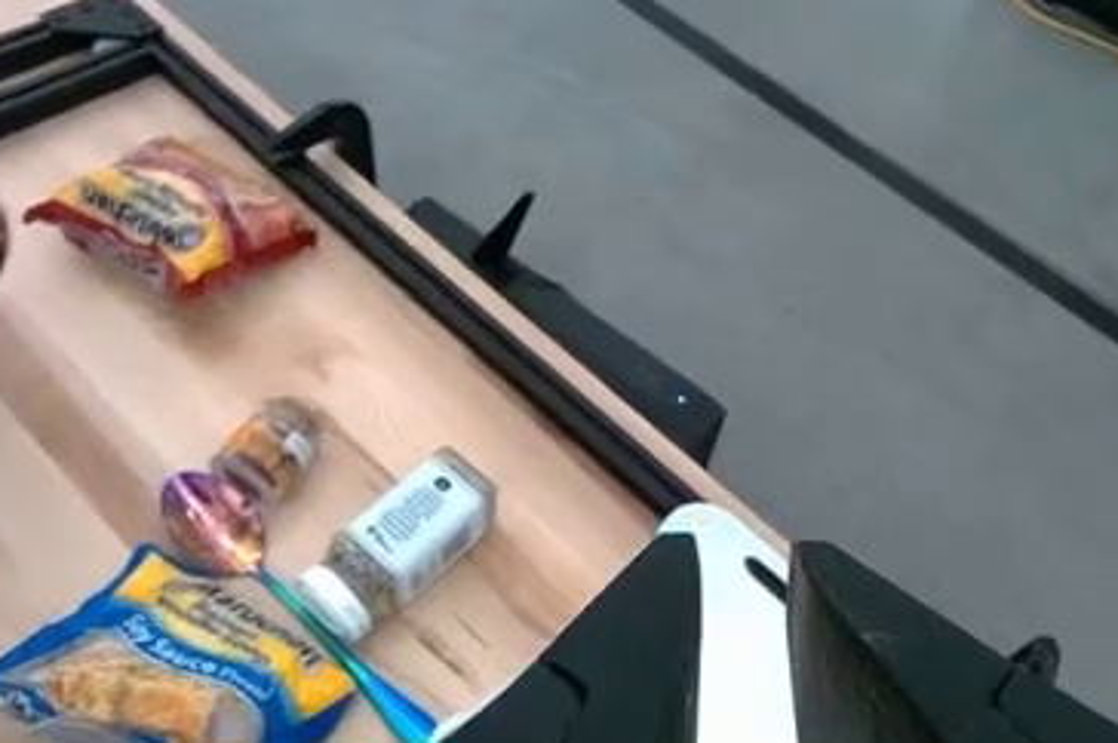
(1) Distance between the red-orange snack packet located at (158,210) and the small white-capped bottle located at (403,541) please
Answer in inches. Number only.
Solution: 10.8
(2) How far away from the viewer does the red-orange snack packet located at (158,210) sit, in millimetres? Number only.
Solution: 609
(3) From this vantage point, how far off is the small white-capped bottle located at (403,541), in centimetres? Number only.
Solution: 51.7
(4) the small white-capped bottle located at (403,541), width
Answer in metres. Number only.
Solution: 0.052
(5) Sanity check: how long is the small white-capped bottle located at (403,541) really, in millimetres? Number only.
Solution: 106
